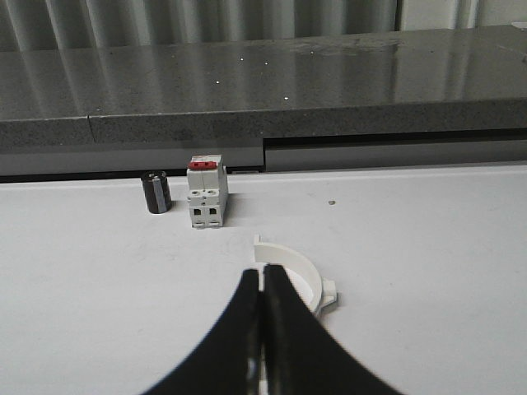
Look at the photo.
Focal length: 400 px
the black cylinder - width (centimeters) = 2.9
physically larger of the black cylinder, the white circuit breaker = white circuit breaker
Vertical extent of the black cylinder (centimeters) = 4.8
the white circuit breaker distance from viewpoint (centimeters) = 45.0
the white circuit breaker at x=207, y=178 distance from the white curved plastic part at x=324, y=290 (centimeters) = 18.4
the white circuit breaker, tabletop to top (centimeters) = 6.9
